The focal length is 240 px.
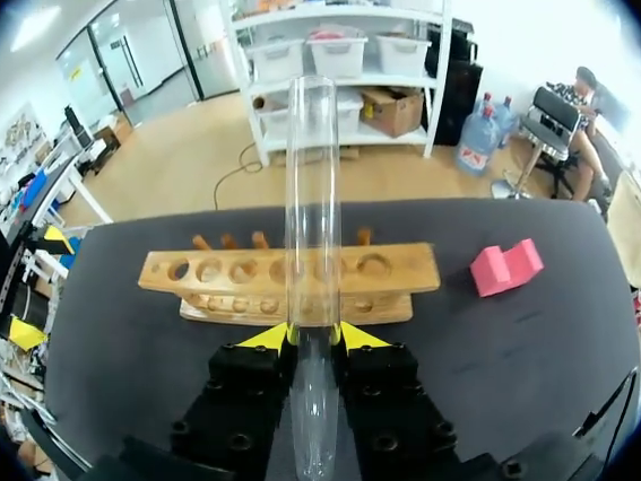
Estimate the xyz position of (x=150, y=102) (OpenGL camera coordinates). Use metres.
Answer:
(-2.938, 2.388, -2.828)

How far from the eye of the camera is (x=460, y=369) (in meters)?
0.178

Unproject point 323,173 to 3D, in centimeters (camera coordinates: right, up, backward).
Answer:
(0.1, 2.9, -10.2)

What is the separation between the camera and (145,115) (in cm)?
275.6

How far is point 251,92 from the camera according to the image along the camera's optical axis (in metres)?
1.103

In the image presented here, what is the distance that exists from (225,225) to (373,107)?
53.95 inches

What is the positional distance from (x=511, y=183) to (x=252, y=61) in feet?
5.498

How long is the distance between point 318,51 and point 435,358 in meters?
1.263

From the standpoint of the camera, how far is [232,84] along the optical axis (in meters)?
2.597

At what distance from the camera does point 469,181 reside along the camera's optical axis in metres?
1.348

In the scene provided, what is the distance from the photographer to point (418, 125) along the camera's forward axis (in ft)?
4.627

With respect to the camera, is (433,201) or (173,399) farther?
(433,201)

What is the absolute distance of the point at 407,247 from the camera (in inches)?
6.39

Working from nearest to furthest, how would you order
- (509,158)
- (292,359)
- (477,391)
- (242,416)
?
1. (242,416)
2. (292,359)
3. (477,391)
4. (509,158)

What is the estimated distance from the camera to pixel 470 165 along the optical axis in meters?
1.332

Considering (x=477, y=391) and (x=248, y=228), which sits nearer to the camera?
(x=477, y=391)

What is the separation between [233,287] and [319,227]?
9.2cm

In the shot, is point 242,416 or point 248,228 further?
point 248,228

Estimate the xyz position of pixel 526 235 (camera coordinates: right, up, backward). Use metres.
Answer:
(0.298, 0.006, -0.251)

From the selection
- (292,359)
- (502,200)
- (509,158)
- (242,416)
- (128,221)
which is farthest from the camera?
(509,158)

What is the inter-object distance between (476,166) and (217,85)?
322.7cm

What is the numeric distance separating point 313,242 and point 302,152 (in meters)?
0.041

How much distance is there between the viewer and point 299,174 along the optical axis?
102mm
